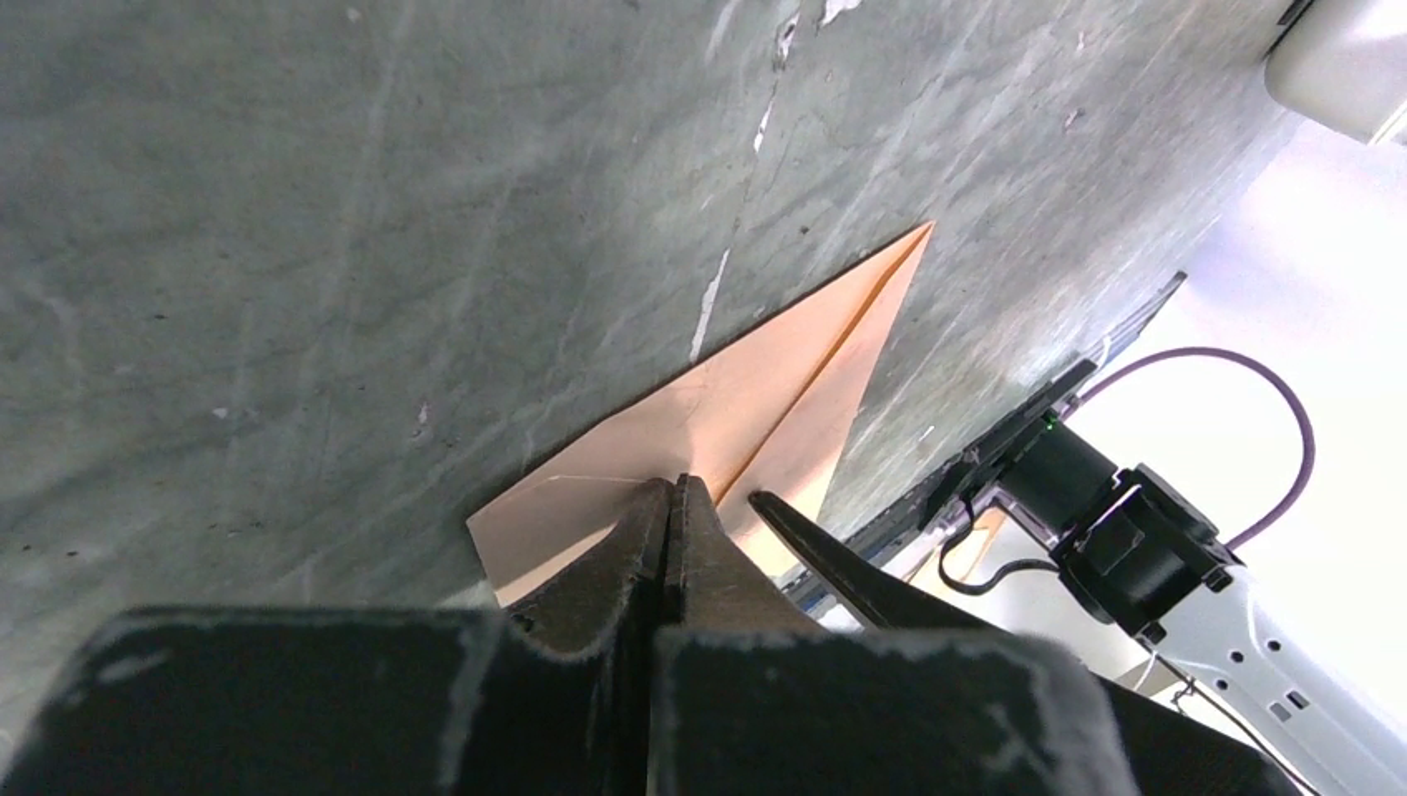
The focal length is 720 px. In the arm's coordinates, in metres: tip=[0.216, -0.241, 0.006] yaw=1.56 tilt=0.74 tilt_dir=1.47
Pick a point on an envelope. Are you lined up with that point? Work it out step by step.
Envelope: at (732, 400)
Going straight down, the gripper lands at: (663, 477)
Offset right in the picture ≈ 0.018 m
Offset up in the picture ≈ 0.013 m
Picture right, in the arm's axes = (cos(yaw), sin(yaw)) = (cos(1.56), sin(1.56)) = (0.011, 1.000)
Picture up, in the arm's axes = (-sin(yaw), cos(yaw)) = (-1.000, 0.011)
Move = offset right * picture right + offset up * picture up = 0.018 * (0.011, 1.000) + 0.013 * (-1.000, 0.011) = (-0.013, 0.018) m
Target = tip + move = (0.216, -0.241) + (-0.013, 0.018) = (0.203, -0.223) m
Length of the move = sqrt((-0.013)^2 + 0.018^2) = 0.022 m
Lined up (within 0.02 m)? 0.022 >= 0.02, so no
